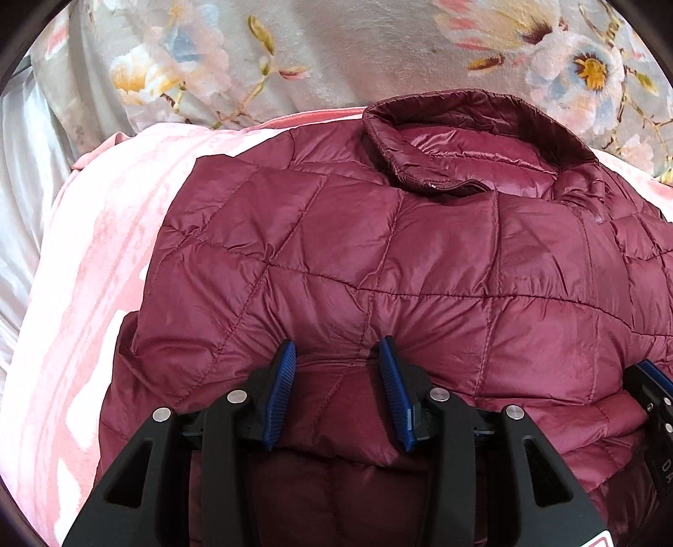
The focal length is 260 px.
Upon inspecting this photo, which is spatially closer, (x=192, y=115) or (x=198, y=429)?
(x=198, y=429)

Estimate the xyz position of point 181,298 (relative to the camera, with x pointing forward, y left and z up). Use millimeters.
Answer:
(121, 84, -9)

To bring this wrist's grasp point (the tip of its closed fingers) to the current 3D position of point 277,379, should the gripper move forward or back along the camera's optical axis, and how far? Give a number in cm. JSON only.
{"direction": "back", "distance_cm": 4.6}

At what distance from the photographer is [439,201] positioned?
153mm

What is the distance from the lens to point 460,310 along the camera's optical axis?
0.354 feet

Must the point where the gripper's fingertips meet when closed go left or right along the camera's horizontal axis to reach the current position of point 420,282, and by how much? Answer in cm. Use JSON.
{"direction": "right", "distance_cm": 4.0}

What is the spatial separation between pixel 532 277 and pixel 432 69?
0.976ft

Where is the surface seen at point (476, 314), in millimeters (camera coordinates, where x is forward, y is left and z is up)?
(104, -62, -14)

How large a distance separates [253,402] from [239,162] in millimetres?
188

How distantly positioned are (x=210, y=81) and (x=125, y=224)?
10.13 inches

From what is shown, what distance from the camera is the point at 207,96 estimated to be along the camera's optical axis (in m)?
0.303

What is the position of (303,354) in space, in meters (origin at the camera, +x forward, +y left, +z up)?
(0.119, 0.017, -0.034)

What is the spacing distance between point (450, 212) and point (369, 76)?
0.259m

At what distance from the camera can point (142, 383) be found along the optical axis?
9.8 cm

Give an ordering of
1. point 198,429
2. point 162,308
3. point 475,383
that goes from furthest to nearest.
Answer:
point 162,308, point 475,383, point 198,429

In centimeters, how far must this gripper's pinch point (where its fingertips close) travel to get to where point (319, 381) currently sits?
2.6

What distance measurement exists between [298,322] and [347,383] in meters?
0.036

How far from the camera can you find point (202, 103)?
12.42 inches

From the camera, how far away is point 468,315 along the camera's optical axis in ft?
0.346

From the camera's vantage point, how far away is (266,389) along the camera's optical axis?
0.257 feet

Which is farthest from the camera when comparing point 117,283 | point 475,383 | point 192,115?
point 192,115

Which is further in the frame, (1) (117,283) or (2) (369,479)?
(1) (117,283)

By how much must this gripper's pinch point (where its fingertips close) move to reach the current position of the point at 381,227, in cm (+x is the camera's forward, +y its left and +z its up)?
(1.3, -2.5, 6.5)

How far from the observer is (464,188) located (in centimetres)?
15.0

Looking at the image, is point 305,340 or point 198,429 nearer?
point 198,429

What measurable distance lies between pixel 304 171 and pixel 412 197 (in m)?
0.085

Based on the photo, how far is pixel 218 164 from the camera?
0.181m
